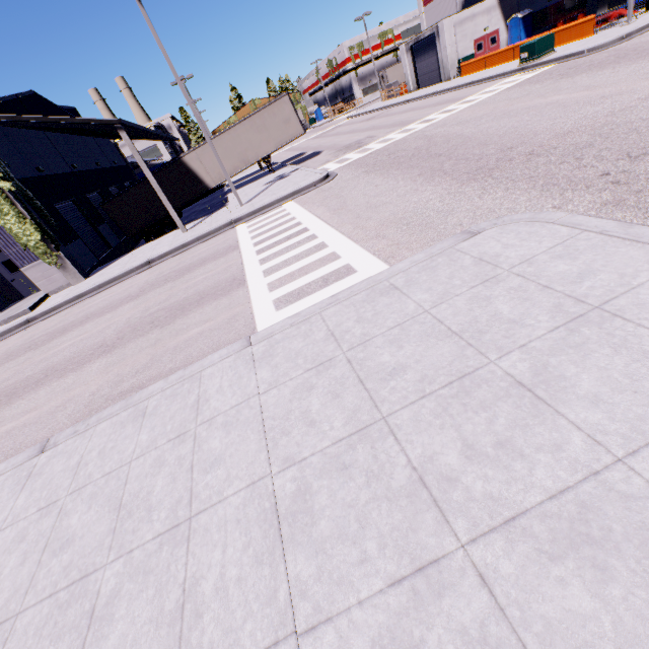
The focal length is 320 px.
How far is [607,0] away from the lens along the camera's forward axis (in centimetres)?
2594

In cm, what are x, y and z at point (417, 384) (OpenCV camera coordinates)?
(98, 64, 343)

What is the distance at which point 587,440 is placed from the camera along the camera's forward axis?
2.42 meters

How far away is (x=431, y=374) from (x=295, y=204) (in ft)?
40.8

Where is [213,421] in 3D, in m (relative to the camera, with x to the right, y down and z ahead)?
(-1.42, 1.24, 4.16)

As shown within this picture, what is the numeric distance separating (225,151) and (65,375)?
20.4 meters

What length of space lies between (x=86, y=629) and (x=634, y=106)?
14130 millimetres

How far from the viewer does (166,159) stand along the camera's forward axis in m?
55.6

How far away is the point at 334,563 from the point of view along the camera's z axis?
7.85 feet

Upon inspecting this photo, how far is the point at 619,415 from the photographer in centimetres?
248

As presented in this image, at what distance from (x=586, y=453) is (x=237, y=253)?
10734 millimetres

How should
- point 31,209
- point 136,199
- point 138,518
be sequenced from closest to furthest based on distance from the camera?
point 138,518
point 31,209
point 136,199

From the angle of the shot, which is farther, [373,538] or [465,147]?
[465,147]

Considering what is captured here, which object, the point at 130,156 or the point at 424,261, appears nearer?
the point at 424,261

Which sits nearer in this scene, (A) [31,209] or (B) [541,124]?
(B) [541,124]

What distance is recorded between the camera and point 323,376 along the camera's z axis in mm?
4082

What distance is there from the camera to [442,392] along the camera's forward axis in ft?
10.6

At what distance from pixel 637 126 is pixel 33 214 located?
2241 cm

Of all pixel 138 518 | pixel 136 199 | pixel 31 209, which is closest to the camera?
pixel 138 518

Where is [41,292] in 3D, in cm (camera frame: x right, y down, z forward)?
(-1553, -175, 1778)

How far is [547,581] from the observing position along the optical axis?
191 cm

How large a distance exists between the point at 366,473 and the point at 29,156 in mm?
24746

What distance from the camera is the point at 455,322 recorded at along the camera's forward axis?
3.98 metres
